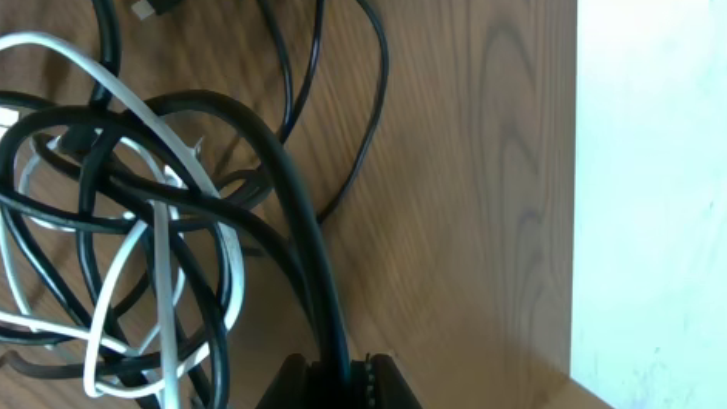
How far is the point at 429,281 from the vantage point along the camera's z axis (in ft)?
1.654

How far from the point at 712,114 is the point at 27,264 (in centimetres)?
50.8

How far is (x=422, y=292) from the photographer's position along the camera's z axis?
0.502m

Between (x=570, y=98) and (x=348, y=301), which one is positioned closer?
(x=348, y=301)

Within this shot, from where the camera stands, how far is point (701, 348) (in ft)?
2.083

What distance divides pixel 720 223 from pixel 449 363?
32.0cm

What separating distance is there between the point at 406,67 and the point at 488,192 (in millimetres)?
190

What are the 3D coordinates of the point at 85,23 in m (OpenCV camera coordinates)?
(-0.126, -0.082, 0.221)

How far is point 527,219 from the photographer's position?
57.5 centimetres

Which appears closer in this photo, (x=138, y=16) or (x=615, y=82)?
(x=138, y=16)

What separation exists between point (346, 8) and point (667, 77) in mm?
300

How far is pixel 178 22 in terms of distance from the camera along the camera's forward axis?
0.246m

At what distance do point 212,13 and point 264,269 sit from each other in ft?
0.581

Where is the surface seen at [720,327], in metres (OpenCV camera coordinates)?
(0.409, 0.142, 0.589)

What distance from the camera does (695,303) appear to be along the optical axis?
591 millimetres

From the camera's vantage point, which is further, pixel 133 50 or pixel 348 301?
pixel 348 301

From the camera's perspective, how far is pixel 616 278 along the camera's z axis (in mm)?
674

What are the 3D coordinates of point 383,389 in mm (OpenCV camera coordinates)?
(3, 28, 77)

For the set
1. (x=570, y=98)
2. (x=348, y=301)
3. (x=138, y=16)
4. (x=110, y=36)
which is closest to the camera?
(x=110, y=36)

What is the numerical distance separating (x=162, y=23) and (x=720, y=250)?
0.549 m

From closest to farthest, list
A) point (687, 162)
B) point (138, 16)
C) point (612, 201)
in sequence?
point (138, 16) < point (687, 162) < point (612, 201)

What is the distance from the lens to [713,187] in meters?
0.472

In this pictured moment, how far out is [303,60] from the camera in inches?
11.89
